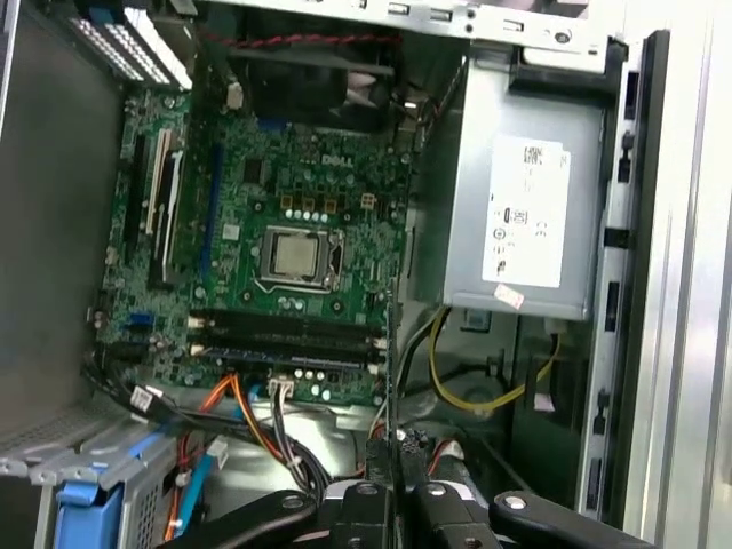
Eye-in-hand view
I want to know how far the spot at pixel column 458, row 108 is from the camera. (in centimeters) Round it.
About 26 cm
What depth would a depth sensor at the camera report for the spot at pixel column 511, row 161? (in centimeters) Round it.
About 24 cm
camera distance: the spot at pixel column 152, row 18 less than the spot at pixel column 206, row 55? Yes or no?
Yes
If you stretched a string from the spot at pixel column 511, row 161 straight to the spot at pixel column 524, row 74, how long would it be? (in centimeters) Round it.
About 5 cm
From the camera, how far is the spot at pixel column 46, row 491? (in centimeters) Round it.
About 23 cm
The spot at pixel column 88, row 350 nearer to the lens than the spot at pixel column 524, row 74? Yes or no?
No
Find the real distance, not the image one, between the spot at pixel column 458, row 108 and the spot at pixel column 88, row 350. (in centimeters) Round it.
About 33 cm
Tell me how far it is between the spot at pixel column 46, row 491 and the spot at pixel column 206, row 55. (in centimeters) Round it.
About 28 cm
